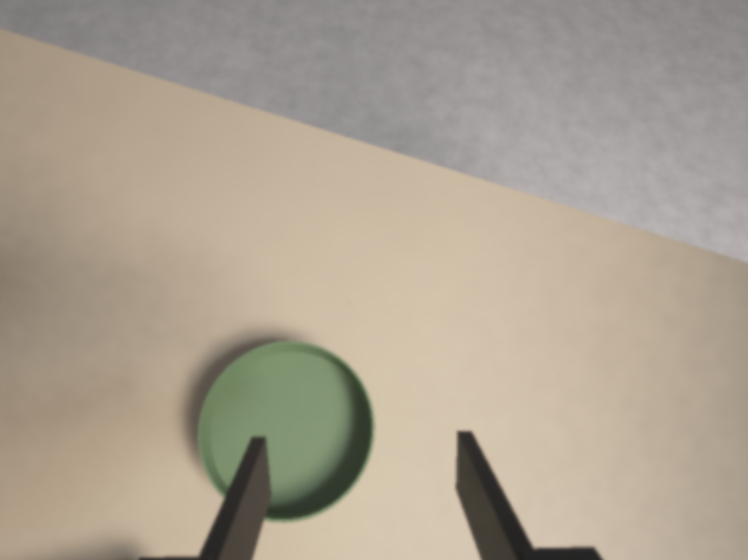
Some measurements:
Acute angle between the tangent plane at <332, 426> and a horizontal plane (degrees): 0 degrees
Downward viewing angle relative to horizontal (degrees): 64 degrees
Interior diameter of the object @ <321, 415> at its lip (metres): 0.11 metres
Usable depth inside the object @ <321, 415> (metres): 0.02 metres
